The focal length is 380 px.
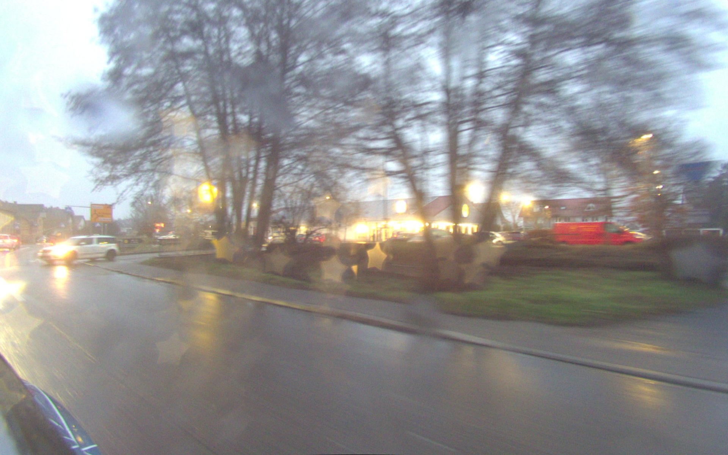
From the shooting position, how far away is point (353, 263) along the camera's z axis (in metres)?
17.5

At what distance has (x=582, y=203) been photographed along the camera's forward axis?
62.5 ft

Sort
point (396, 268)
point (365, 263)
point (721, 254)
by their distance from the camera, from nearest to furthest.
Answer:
point (721, 254), point (396, 268), point (365, 263)

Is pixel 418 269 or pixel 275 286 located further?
pixel 418 269

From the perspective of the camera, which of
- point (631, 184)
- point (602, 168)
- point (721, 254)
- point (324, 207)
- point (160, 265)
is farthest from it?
point (324, 207)

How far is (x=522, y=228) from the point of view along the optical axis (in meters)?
15.3

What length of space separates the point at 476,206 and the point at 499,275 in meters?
3.21

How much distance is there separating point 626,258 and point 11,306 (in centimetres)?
1544

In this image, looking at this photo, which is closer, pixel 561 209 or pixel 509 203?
pixel 509 203

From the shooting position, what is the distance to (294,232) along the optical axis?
25987 millimetres

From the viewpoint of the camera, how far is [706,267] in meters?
8.57

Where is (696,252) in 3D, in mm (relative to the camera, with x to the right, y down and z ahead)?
(7606, 571, 8515)

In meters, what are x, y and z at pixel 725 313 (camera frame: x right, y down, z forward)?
(6.31, 1.46, 6.51)

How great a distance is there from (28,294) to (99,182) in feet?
37.6

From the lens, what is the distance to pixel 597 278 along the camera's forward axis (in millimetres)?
9636

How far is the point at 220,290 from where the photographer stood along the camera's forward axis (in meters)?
10.4

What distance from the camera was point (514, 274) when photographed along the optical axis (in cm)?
1199

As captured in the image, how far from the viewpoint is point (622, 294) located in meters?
7.20

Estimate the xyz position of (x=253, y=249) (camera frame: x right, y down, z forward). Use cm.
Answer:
(-468, 103, 1689)

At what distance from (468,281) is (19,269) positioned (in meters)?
82.4

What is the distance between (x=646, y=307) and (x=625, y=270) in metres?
4.30

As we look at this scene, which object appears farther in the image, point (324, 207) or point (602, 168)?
point (324, 207)

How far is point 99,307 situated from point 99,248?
1927 centimetres
